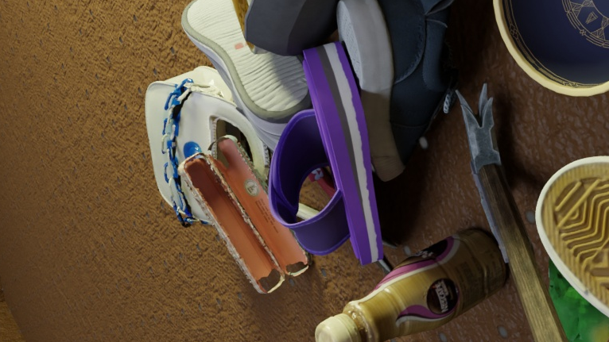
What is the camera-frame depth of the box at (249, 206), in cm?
84.5
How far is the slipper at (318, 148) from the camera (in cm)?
61.2
